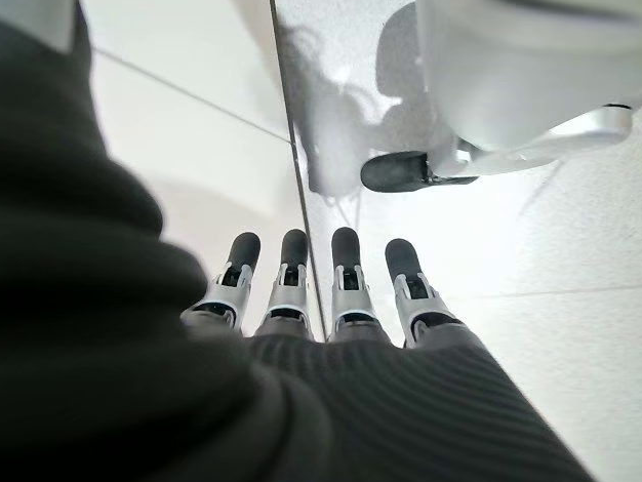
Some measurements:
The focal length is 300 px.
Compared to pixel (189, 25), how much farther from the lens is pixel (472, 305)? Roughly is fine.
Looks like 249 mm.
What's the depth of pixel (320, 230) in this frame? Roughly is fine.
Maybe 562 mm.
Distance of pixel (365, 425) from the lens? Roughly is fine.
Somewhere near 54 mm.
How far does the camera sit from pixel (244, 227)? Roughly is fine.
Pixel (244, 227) sits about 318 mm away.
depth from camera for pixel (629, 278)
Roughly is fine.
That's 457 mm.
For this image, is pixel (372, 225) less than 250 mm away from the camera?
no
For the log: distance between pixel (320, 230) and pixel (472, 305)? Roughly is fine.
Around 277 mm, point to point.
Say how far pixel (189, 25) is from pixel (244, 227). Roughly is fine.
My estimate is 190 mm.
